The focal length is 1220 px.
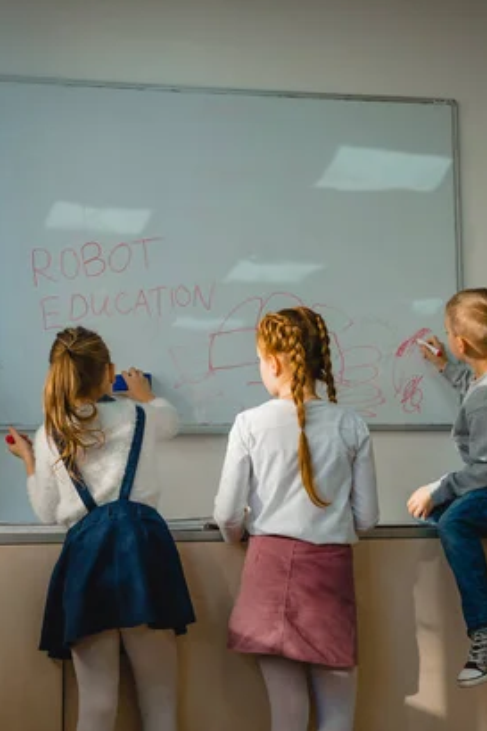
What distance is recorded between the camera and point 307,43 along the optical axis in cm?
376

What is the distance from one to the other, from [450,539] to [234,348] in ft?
3.38

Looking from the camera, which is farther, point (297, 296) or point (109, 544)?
point (297, 296)

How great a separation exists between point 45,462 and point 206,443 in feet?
3.09

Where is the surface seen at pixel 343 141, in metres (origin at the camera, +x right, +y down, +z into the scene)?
(0.30, -0.68, 3.72)

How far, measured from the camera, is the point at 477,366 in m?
2.96

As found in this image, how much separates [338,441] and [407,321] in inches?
44.9

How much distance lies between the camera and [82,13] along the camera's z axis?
11.9 feet

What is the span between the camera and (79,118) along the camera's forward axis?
3579 millimetres

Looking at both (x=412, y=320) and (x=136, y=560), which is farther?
(x=412, y=320)

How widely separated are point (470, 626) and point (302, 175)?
5.07ft

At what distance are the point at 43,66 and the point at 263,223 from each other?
783mm

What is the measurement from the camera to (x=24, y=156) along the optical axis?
11.6 feet

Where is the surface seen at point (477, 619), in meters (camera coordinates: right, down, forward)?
(0.52, 0.57, 2.71)

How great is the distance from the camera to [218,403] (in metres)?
3.54

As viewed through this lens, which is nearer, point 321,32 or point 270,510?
point 270,510

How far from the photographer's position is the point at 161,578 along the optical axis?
254 cm

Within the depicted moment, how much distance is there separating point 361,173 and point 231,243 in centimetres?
47

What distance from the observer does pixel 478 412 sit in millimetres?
2829

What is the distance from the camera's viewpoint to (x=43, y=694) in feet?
8.60

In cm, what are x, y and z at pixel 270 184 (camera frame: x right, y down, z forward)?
(8, -54, 366)
